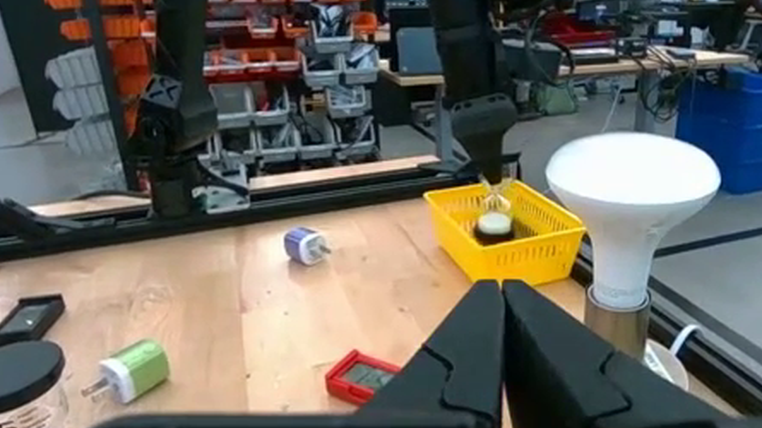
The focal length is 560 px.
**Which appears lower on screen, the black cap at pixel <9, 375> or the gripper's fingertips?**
the black cap at pixel <9, 375>

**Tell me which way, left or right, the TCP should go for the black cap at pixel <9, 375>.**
left

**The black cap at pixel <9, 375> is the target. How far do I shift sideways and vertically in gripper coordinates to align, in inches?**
left 8.5 / down 4.4

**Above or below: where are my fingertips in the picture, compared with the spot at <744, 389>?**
above

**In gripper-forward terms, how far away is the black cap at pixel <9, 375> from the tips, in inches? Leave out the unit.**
4.7

